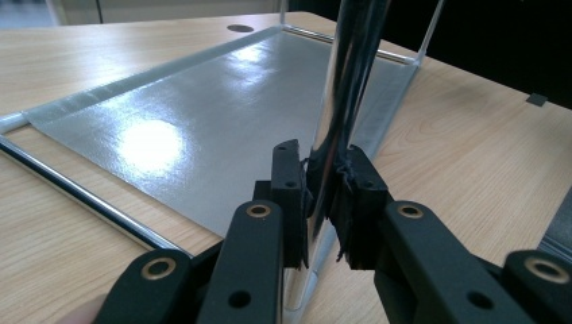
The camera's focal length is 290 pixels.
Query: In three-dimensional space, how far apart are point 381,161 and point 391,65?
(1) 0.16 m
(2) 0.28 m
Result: 2
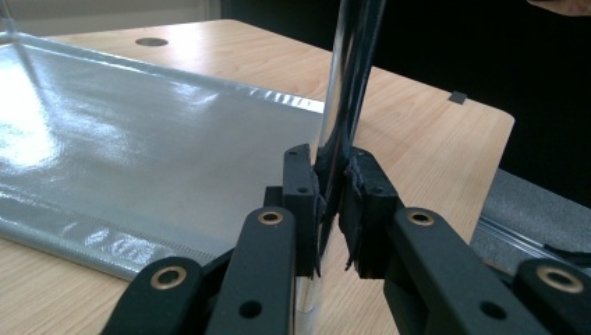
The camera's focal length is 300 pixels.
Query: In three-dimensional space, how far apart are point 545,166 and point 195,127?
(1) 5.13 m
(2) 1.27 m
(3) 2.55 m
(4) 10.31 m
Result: 2
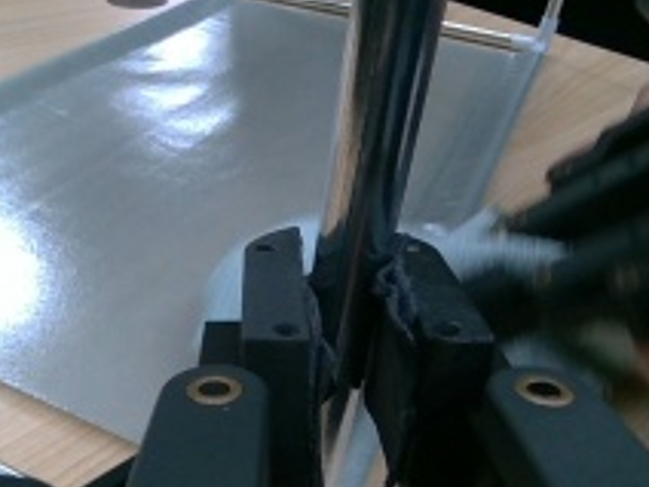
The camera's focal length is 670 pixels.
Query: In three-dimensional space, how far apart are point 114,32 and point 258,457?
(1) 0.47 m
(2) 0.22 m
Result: 1
